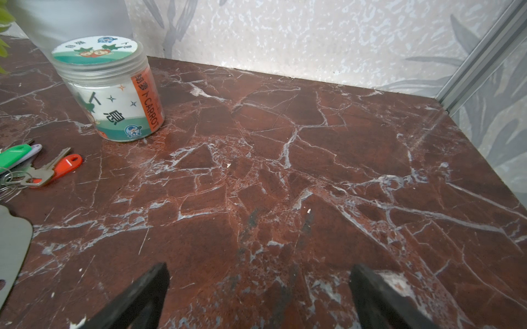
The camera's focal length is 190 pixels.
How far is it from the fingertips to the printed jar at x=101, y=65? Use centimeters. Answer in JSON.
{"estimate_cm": 21.6}
